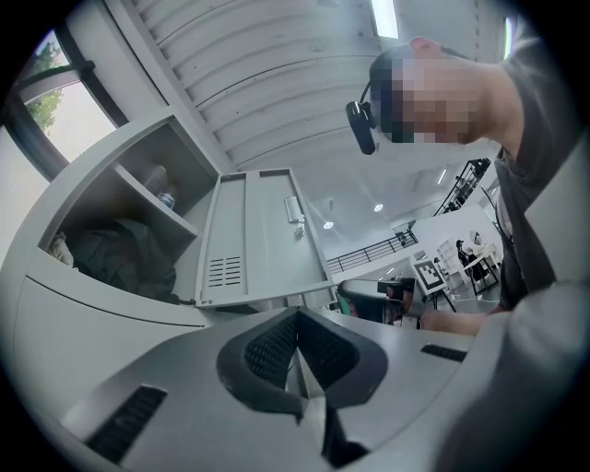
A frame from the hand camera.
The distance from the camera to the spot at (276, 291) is two hundred thirty-nine millimetres.
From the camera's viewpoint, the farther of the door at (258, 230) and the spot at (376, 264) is the spot at (376, 264).
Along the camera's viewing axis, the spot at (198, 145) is three hundred thirty-five millimetres out.
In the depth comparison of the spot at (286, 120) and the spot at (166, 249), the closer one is the spot at (166, 249).
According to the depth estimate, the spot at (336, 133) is one thousand two hundred ninety-eight millimetres from the camera.
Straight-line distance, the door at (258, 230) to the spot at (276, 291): one hundred forty-seven millimetres.
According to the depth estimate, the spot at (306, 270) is two hundred seventy millimetres from the camera.
